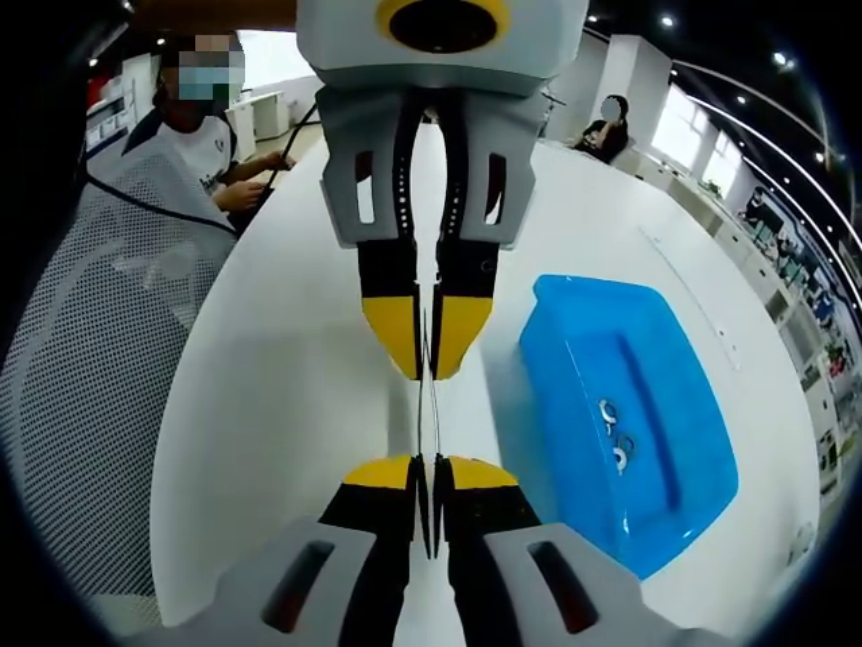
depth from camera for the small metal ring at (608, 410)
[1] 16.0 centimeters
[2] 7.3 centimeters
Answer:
1
